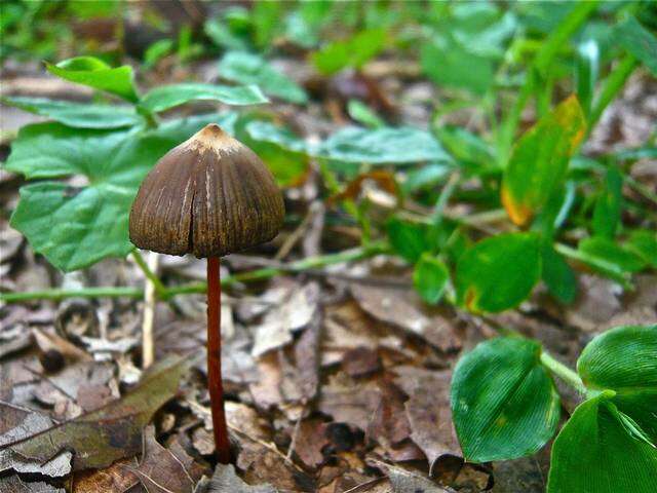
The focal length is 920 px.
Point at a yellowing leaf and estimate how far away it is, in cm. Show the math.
Position in the image: (541, 161)
Edges: (509, 217), (576, 98)
Apparent size = √((576 - 509)² + (217 - 98)²) = 137 px
Actual size ≈ 3.6 cm
Depth = focal length · actual size / apparent size = 920 · 3.6 / 137 = 24.2 cm
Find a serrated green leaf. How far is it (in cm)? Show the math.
Position in the image: (95, 201)
Edges: (22, 232), (219, 115)
Apparent size = √((219 - 22)² + (232 - 115)²) = 229 px
Actual size ≈ 5.3 cm
Depth = focal length · actual size / apparent size = 920 · 5.3 / 229 = 21.3 cm
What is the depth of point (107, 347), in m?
0.232
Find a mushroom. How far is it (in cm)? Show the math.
Position in the image: (206, 223)
Edges: (206, 127), (219, 460)
Apparent size = √((219 - 206)² + (460 - 127)²) = 333 px
Actual size ≈ 6.4 cm
Depth = focal length · actual size / apparent size = 920 · 6.4 / 333 = 17.7 cm
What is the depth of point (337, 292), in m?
0.265
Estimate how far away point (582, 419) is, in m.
0.181
